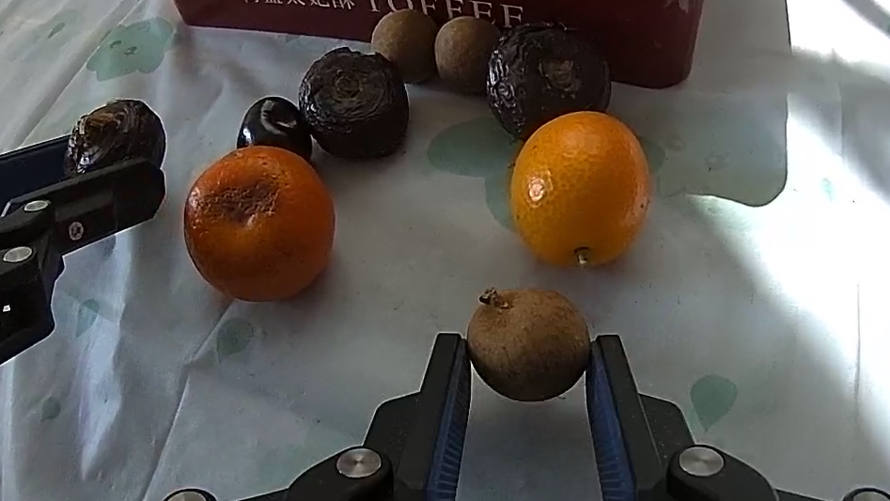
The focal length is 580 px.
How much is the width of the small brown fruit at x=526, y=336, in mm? 24 mm wide.
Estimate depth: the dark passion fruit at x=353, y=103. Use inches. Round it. The dark passion fruit at x=353, y=103 sits about 6 in away.
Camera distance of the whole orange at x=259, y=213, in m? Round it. Depth: 0.13 m.
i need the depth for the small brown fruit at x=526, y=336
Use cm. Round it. 11 cm.
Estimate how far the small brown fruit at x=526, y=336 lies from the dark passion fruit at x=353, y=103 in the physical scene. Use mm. I'd say 94 mm.
